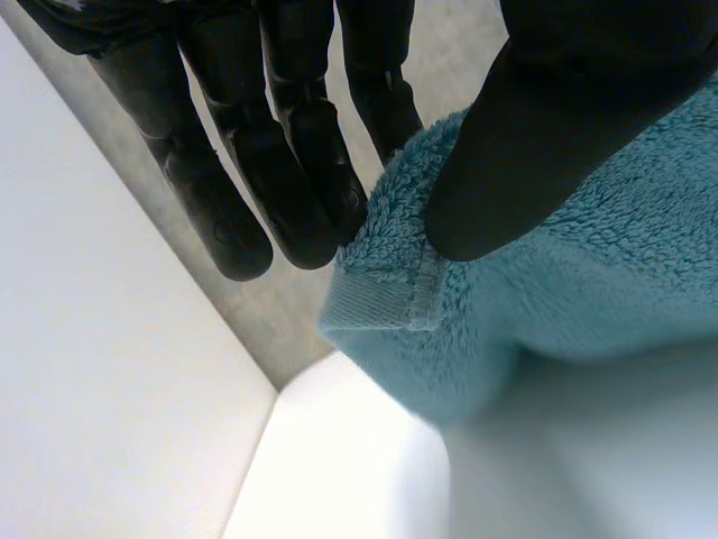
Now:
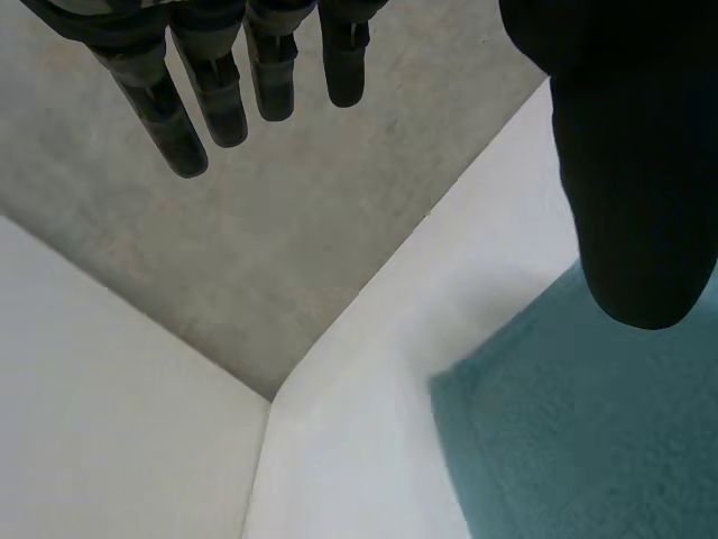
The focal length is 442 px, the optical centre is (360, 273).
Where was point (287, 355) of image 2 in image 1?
[302, 358]
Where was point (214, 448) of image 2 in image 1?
[233, 413]
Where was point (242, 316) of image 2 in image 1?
[277, 315]
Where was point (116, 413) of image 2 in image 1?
[174, 363]
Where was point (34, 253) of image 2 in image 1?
[138, 220]
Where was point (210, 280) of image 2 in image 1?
[261, 279]
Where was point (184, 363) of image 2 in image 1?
[223, 339]
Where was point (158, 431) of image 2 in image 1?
[199, 386]
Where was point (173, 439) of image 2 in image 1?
[207, 396]
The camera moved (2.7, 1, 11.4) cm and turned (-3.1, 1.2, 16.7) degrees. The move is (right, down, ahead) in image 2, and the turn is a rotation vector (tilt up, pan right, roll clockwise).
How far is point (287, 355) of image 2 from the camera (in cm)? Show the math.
Same point in image 1: (302, 358)
Lens distortion: small
Without the rotation = (302, 358) rotated by (3.1, -1.2, -16.7) degrees = (317, 348)
Shift in x = 317 - 287 = 30 px
Pixels from centre = 317 - 360 = -43 px
Depth = (focal length * move right - pixels from centre * move ahead) / shift = (442 * 2.7 - (-43) * 11.4) / 30 = (1193.4 - (-490.2)) / 30 = 1683.6 / 30 = 56.1 cm
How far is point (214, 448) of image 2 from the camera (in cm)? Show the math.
Same point in image 1: (233, 413)
Lens distortion: small
Without the rotation = (233, 413) rotated by (3.1, -1.2, -16.7) degrees = (267, 419)
Shift in x = 267 - 214 = 53 px
Pixels from centre = 267 - 360 = -93 px
Depth = (focal length * move right - pixels from centre * move ahead) / shift = (442 * 2.7 - (-93) * 11.4) / 53 = (1193.4 - (-1060.2)) / 53 = 2253.6 / 53 = 42.5 cm
